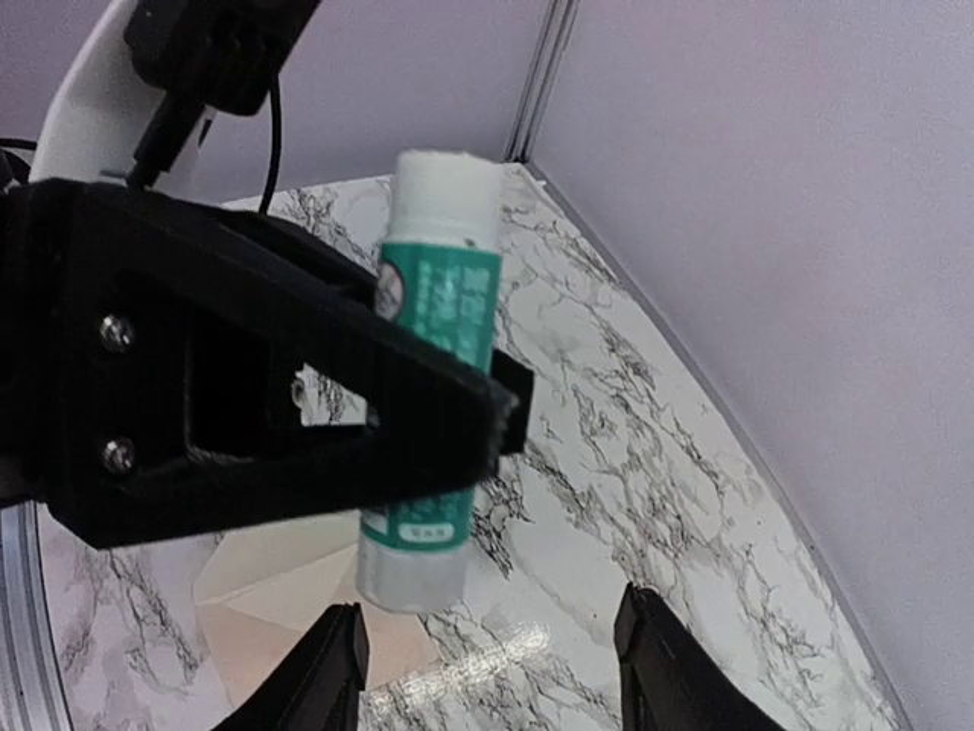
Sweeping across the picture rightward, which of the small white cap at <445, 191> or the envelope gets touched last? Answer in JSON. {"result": "the small white cap"}
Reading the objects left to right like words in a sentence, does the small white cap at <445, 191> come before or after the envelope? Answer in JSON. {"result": "after"}
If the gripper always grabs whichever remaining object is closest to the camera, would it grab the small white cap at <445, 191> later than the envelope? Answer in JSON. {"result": "no"}
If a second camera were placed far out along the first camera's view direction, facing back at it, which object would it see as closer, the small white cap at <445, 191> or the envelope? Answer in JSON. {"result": "the envelope"}
